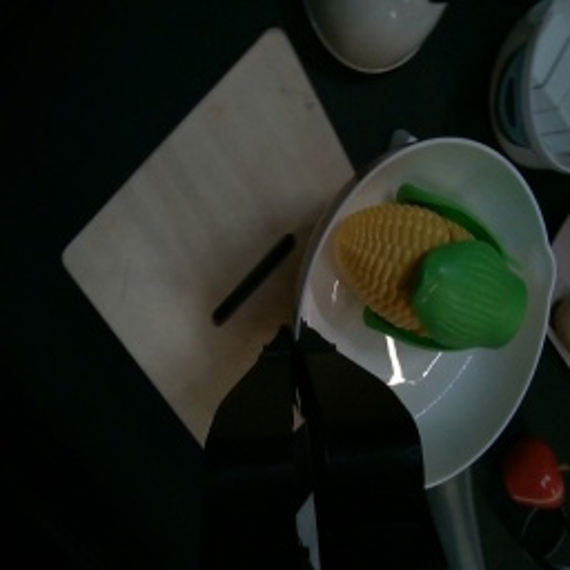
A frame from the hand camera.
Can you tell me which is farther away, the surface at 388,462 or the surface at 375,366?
the surface at 375,366
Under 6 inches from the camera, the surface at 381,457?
yes
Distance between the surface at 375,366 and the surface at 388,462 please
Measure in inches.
4.3 inches
